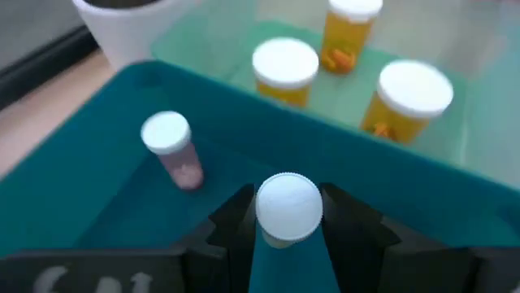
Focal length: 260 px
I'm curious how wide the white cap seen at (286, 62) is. 4.6 cm.
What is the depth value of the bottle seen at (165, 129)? 15.8 cm.
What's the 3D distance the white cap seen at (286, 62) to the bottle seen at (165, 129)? 9.3 cm.
